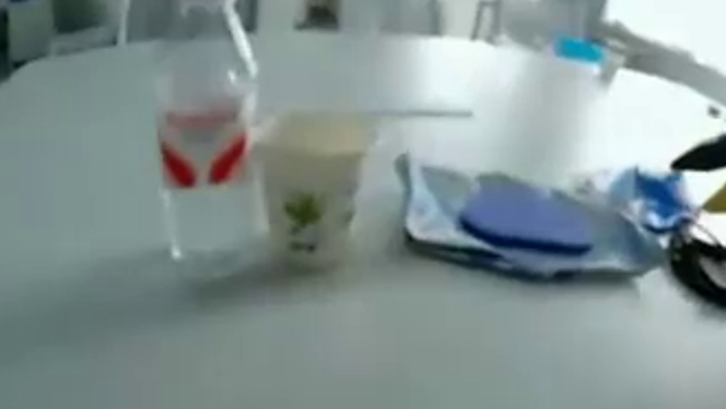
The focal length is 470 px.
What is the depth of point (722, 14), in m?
1.800
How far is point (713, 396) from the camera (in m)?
0.250
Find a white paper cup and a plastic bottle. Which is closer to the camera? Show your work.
White paper cup: pixel (311, 155), depth ≈ 23.3 cm
Plastic bottle: pixel (207, 78), depth ≈ 19.3 cm
Comparison: 19.3 < 23.3
Answer: plastic bottle
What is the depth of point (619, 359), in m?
0.267
